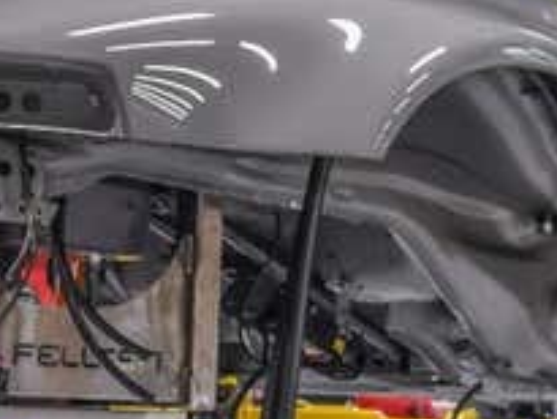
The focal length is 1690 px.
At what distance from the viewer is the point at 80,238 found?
2.48 m

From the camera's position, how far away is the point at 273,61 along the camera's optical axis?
87.7 inches

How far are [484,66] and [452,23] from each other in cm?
8

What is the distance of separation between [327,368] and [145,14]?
1400 mm

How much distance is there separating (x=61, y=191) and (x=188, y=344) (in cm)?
37

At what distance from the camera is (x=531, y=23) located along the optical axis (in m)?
2.60

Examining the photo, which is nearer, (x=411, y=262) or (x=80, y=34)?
(x=80, y=34)

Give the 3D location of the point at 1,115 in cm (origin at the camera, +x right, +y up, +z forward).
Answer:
(-35, 12, 212)

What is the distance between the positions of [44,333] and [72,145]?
1.21 ft

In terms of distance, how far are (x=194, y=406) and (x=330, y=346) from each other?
78 cm

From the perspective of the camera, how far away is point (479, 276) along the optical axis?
276 cm

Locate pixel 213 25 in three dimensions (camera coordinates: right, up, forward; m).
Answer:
(-0.09, 0.24, 2.23)

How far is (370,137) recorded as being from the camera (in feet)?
7.36

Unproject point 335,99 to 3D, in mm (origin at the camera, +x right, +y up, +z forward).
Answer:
(75, 145, 2231)

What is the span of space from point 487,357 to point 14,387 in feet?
2.80

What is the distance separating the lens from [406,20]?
238cm

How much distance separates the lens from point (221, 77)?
220 centimetres

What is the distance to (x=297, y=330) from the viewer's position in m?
2.27

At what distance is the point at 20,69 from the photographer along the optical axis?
214 centimetres
